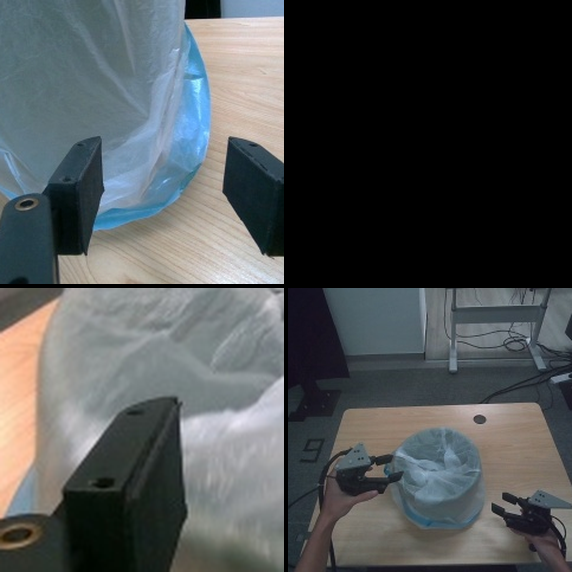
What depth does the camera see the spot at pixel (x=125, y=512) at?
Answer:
Looks like 7.9 cm.
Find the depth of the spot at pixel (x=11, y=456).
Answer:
Its depth is about 45.3 cm.
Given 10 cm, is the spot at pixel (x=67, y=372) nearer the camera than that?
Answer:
nope
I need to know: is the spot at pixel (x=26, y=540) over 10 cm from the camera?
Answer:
nope
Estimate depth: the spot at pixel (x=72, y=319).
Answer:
The spot at pixel (x=72, y=319) sits about 20.3 cm away.
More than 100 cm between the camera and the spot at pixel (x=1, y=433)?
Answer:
nope
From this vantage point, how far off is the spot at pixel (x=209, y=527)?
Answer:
It's about 12.7 cm away.
